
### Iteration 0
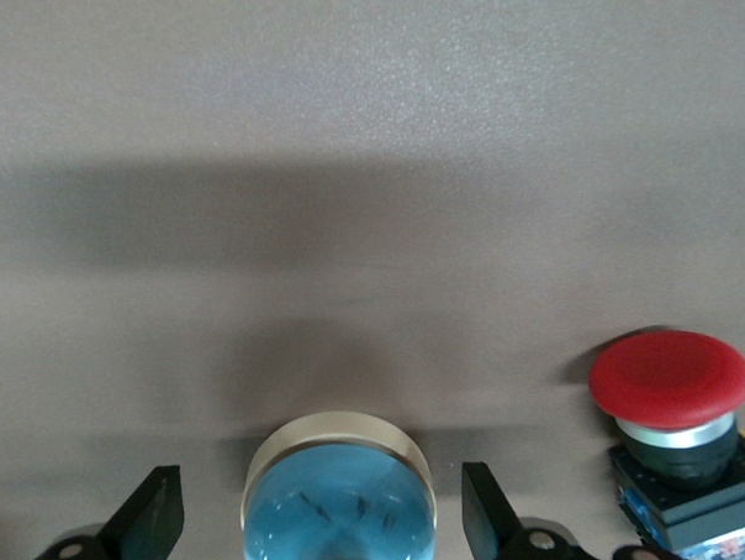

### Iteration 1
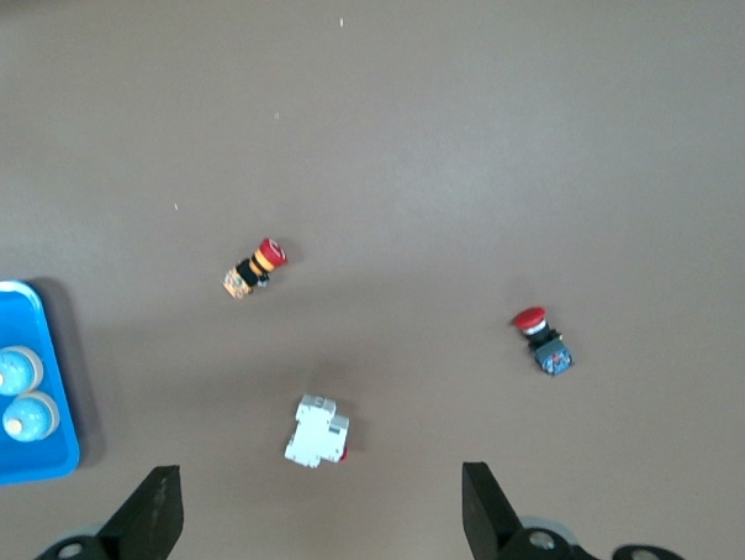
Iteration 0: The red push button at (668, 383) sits 10.9 centimeters from the gripper's fingertips.
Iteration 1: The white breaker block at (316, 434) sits 43.7 centimeters from the gripper's fingertips.
